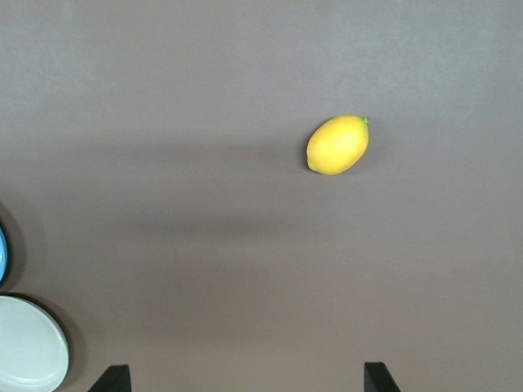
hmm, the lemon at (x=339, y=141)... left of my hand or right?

right

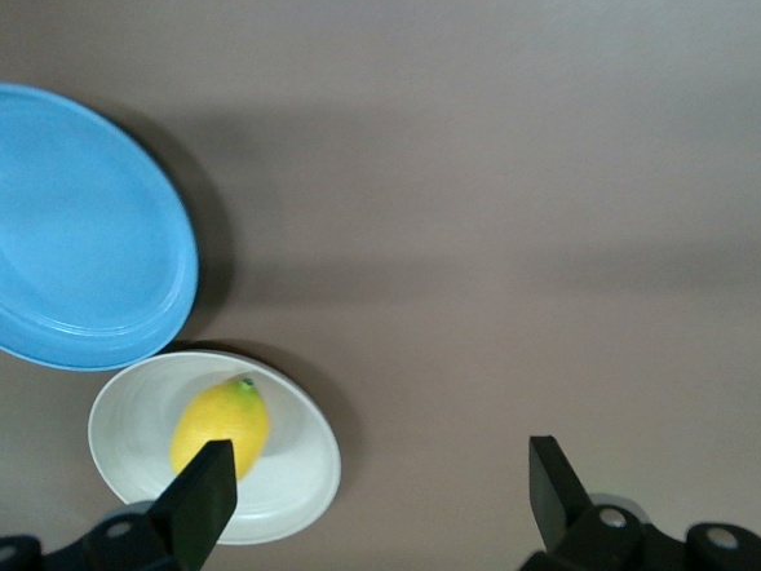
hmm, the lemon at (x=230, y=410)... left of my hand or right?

left

